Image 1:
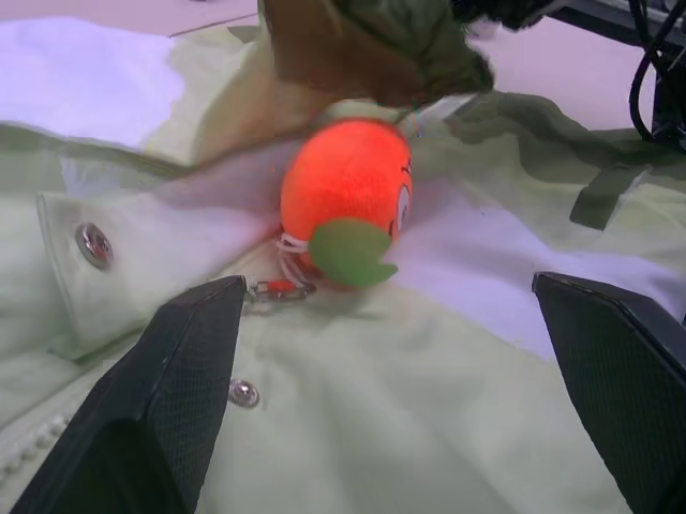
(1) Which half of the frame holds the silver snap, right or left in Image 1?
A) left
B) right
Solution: A
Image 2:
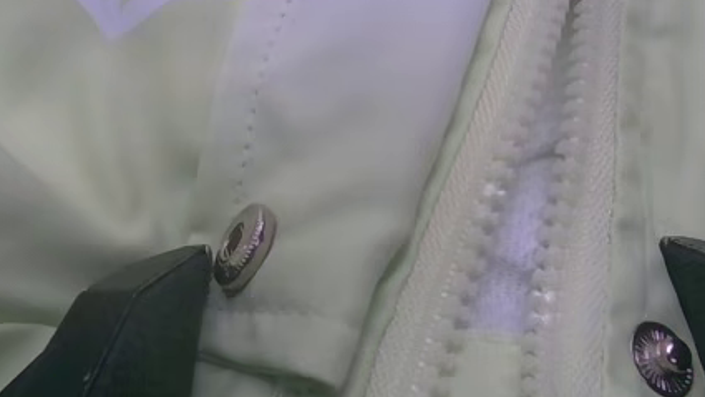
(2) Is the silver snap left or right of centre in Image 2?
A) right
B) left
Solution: A
